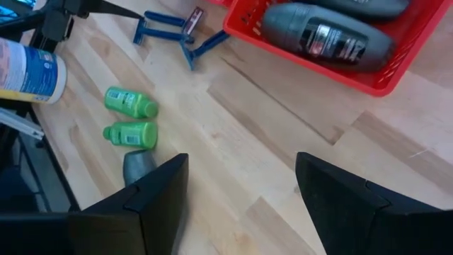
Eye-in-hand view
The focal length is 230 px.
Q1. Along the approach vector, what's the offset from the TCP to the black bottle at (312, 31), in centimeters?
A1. 11.1

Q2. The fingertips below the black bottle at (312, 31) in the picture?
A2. yes

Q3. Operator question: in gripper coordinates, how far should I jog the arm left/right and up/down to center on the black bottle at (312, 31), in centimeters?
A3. right 6.2; up 6.3

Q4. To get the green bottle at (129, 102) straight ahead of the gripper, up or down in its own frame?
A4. down

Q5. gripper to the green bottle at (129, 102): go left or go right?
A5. left

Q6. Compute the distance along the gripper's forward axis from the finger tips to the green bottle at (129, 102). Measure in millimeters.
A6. 222

